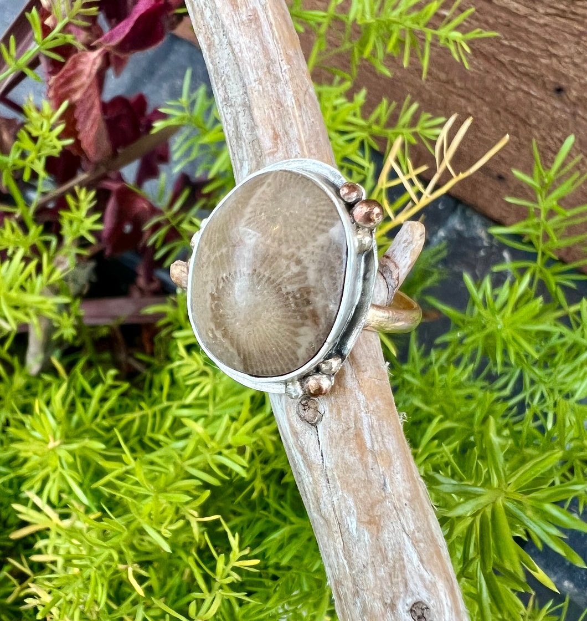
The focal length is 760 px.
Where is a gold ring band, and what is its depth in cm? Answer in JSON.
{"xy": [395, 315], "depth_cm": 8.9}
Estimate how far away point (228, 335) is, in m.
0.087
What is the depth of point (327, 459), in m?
0.087
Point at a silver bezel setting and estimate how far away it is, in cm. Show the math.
Location: (351, 284)
Endpoints: (289, 396), (336, 170)
Size in pixels = √((336 - 289)² + (396 - 170)²) = 231 px
Physical size ≈ 2.5 cm
Distance from the camera = focal length × physical size / size in pixels = 760 × 2.5 / 231 = 8.2 cm
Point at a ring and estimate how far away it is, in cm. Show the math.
Location: (289, 278)
Endpoints: (269, 392), (312, 161)
Size in pixels = √((312 - 269)² + (392 - 161)²) = 235 px
Physical size ≈ 2.6 cm
Distance from the camera = focal length × physical size / size in pixels = 760 × 2.6 / 235 = 8.4 cm
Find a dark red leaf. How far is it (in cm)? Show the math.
Location: (83, 103)
Endpoints: (77, 53), (92, 161)
Size in pixels = √((92 - 77)² + (161 - 53)²) = 109 px
Physical size ≈ 1.7 cm
Distance from the camera = focal length × physical size / size in pixels = 760 × 1.7 / 109 = 11.9 cm
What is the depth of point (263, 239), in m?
0.084
